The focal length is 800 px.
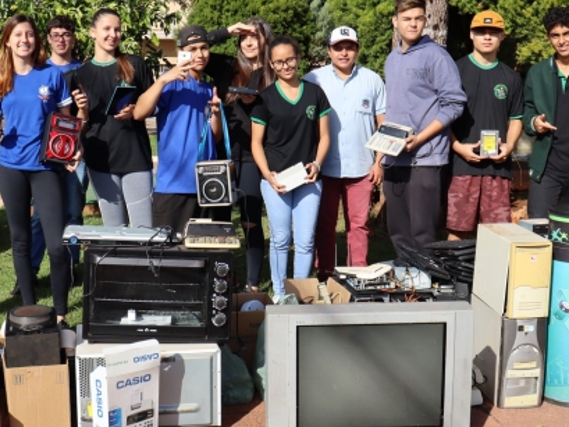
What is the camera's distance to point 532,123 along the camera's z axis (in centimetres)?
577

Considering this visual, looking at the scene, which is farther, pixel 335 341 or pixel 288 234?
pixel 288 234

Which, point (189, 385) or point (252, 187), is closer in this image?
point (189, 385)

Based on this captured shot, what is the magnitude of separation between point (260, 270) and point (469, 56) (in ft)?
7.45

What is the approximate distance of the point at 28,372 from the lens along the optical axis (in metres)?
3.85

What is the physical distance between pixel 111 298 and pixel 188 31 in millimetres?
1901

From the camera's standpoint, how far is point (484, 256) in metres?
4.61

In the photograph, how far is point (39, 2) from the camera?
7981mm

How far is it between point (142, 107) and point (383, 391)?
2355 millimetres

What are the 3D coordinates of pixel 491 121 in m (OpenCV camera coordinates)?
(1.45, -0.65, 5.78)

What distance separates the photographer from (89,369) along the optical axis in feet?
12.6

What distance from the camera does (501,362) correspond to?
441 centimetres

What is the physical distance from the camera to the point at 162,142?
204 inches

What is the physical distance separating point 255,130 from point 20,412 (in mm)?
2416

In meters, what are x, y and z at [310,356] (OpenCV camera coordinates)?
(0.12, 0.66, 3.74)

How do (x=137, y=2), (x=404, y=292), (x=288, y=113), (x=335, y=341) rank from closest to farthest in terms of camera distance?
(x=335, y=341) → (x=404, y=292) → (x=288, y=113) → (x=137, y=2)

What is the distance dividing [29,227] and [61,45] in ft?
4.74

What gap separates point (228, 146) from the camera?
5.33m

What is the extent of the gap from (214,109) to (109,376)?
229cm

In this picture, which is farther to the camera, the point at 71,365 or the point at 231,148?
the point at 231,148

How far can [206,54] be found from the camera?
5.07m

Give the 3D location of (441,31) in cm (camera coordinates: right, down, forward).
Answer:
(159, -186, 826)

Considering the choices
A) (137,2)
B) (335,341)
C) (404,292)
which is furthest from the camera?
(137,2)
